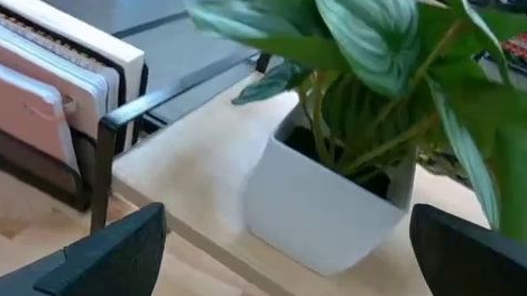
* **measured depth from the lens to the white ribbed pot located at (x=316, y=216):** 7 inches
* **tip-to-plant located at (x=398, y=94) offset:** right by 2 inches, then up by 1 inch, then forward by 2 inches
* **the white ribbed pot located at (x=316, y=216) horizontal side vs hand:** right
